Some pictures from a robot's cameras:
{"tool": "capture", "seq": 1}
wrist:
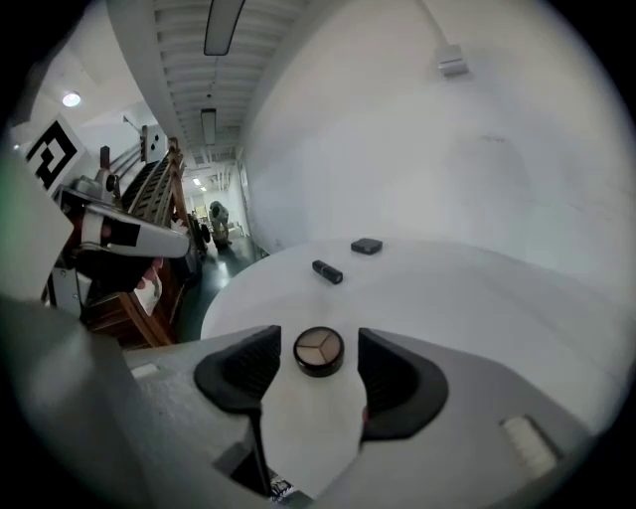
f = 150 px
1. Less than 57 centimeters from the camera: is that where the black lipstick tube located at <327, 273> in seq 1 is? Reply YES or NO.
YES.
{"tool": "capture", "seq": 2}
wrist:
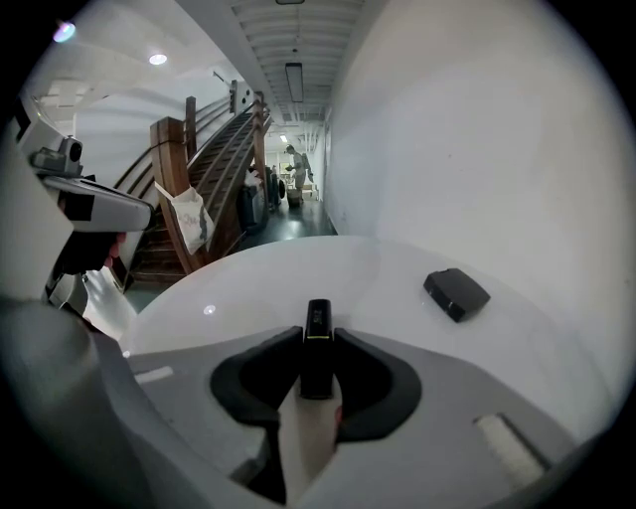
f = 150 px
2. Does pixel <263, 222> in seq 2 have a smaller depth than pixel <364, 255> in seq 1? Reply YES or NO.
NO.
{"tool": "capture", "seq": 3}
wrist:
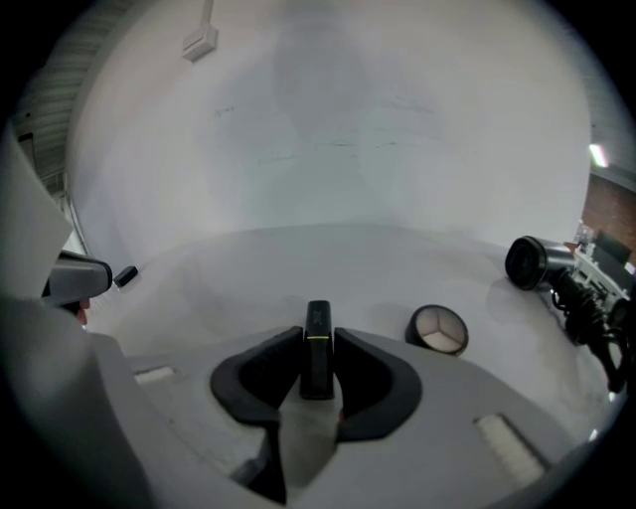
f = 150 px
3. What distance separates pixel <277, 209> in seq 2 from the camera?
342.6 centimeters.
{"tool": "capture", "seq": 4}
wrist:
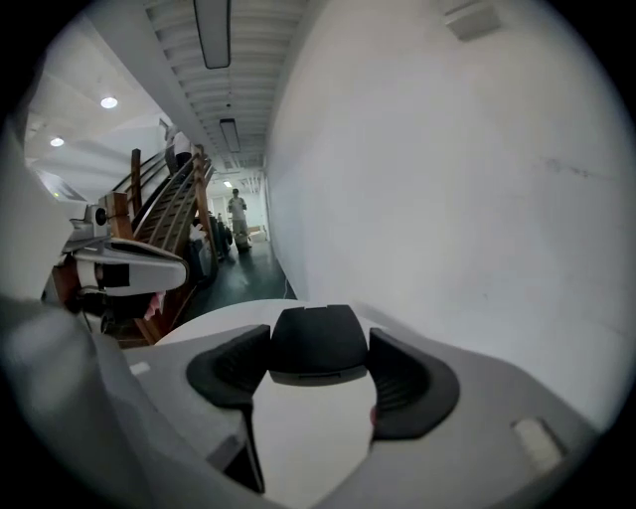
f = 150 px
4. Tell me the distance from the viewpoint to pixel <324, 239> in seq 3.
28.7 centimeters.
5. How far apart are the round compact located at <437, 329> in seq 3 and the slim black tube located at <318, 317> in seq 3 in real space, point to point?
9.5 centimeters.
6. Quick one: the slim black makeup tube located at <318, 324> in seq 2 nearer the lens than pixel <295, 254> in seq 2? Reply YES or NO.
YES.
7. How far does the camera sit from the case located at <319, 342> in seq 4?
9.7 centimeters.
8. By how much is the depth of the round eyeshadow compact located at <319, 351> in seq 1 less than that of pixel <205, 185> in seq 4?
201.9 centimeters.
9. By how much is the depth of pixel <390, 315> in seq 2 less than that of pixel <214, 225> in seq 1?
280.1 centimeters.
